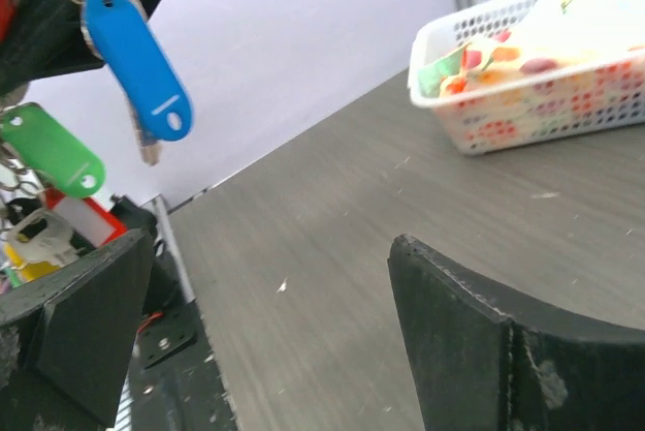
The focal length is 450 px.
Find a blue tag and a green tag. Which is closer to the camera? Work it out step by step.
Blue tag: pixel (139, 65), depth ~ 12.0 cm
Green tag: pixel (52, 150), depth ~ 17.2 cm
Depths: 12.0 < 17.2
Closer to the camera: blue tag
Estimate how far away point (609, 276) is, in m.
0.35
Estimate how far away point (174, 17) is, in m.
0.73
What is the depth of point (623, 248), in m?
0.37
